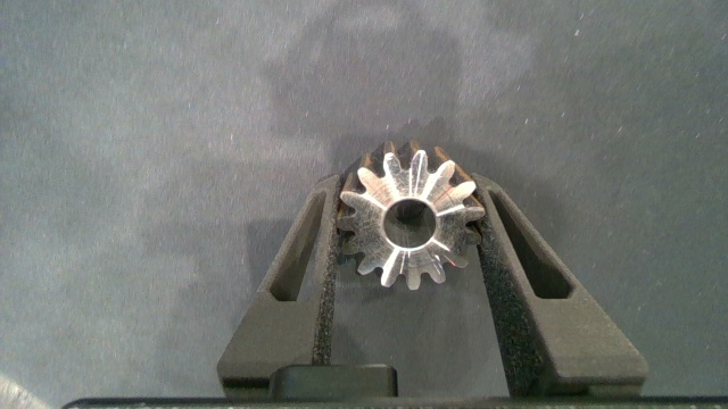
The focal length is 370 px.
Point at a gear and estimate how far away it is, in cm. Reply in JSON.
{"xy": [395, 231], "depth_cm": 10.9}
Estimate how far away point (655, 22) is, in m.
0.108
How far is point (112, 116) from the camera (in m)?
0.124
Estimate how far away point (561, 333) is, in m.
0.068
